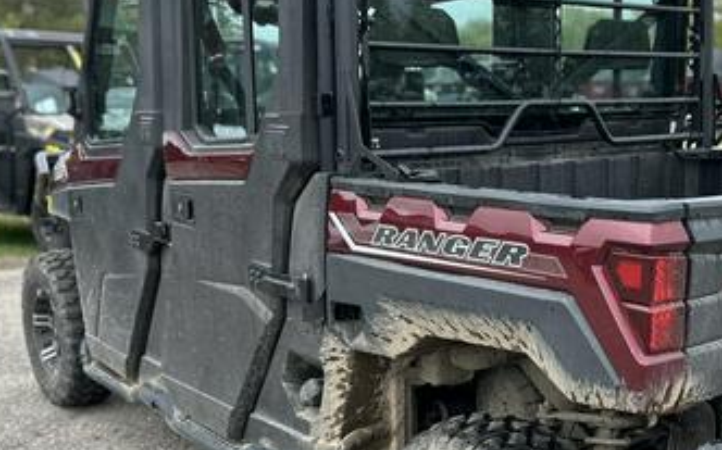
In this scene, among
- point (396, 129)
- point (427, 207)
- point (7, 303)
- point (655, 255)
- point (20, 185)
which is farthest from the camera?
point (20, 185)

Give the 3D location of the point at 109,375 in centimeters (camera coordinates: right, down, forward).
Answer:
(-111, 67, 474)

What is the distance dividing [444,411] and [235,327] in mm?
804

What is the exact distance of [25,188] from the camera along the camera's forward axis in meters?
10.5

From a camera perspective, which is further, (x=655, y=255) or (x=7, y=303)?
(x=7, y=303)

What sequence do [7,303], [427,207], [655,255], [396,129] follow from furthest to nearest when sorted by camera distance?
[7,303] → [396,129] → [427,207] → [655,255]

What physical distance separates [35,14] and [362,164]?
5873 cm

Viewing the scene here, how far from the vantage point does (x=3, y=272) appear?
996 cm

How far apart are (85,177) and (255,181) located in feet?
5.02

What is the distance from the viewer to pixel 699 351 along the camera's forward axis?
2315 mm

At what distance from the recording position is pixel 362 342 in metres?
3.11

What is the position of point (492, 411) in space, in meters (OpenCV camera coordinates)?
(0.40, 0.58, 3.13)

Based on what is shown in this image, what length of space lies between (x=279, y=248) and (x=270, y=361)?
0.43m

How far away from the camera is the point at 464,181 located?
3.51 m

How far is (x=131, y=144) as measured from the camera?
14.0ft

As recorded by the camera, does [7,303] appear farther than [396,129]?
Yes

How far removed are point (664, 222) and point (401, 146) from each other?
1.39 metres

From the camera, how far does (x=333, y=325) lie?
3.25 m

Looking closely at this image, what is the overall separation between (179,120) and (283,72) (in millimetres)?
793

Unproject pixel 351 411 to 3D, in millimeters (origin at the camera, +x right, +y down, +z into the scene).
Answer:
(-31, 600, 3313)

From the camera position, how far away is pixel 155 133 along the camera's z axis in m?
4.08

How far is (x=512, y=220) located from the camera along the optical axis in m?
2.55
